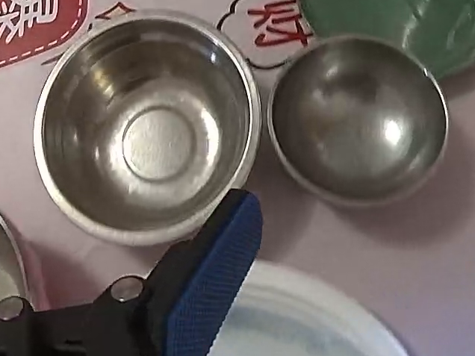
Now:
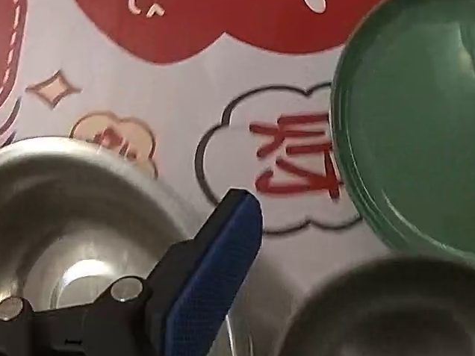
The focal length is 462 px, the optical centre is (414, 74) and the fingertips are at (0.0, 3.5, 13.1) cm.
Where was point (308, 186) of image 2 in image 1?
[287, 39]
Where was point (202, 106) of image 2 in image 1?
[217, 5]
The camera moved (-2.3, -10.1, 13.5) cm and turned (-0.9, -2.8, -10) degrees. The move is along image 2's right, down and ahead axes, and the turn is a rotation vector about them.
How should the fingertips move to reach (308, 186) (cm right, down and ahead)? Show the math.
Same point in image 1: (287, 39)
Lens distortion: small
Without the rotation = (287, 39) rotated by (0.9, 2.8, 10) degrees = (319, 13)
Disparity in y = 13 - 186 = -173 px
Pixels from centre = 13 - 74 = -61 px
Depth = (focal length · move down - pixels from centre · move ahead) / disparity = (462 · (-10.1) - (-61) · 13.5) / (-173) = (-4666.2 - (-823.5)) / (-173) = -3842.7 / (-173) = 22.2 cm
Right of the camera ≈ -5.3 cm
Down from the camera ≈ 5.7 cm
Offset = (right, down, depth) - fingertips = (-5.3, 5.7, 22.2) - (0.0, 3.5, 13.1) = (-5.3, 2.2, 9.1) cm
Would closing now pinch that exact spot? no
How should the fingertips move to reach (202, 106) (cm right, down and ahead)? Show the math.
Same point in image 1: (217, 5)
Lens distortion: too large to triangulate
Estimated depth ≈ 21.1 cm
Right of the camera ≈ -10.5 cm
Down from the camera ≈ 1.6 cm
Offset = (right, down, depth) - fingertips = (-10.5, 1.6, 21.1) - (0.0, 3.5, 13.1) = (-10.5, -1.9, 8.0) cm
Would closing now pinch that exact spot? no
